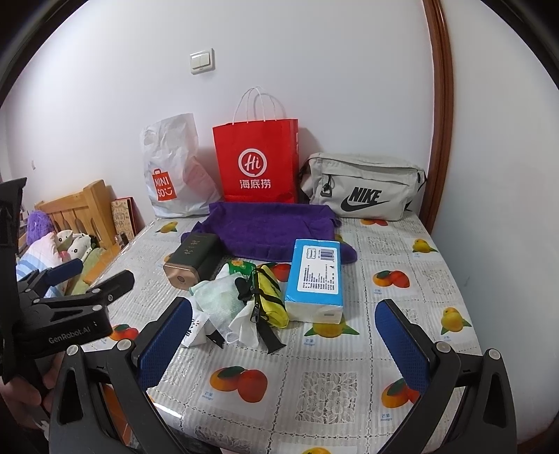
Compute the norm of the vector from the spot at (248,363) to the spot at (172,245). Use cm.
39.7 centimeters

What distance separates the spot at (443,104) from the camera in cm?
45.9 centimeters

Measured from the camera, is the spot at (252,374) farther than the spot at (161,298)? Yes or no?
no

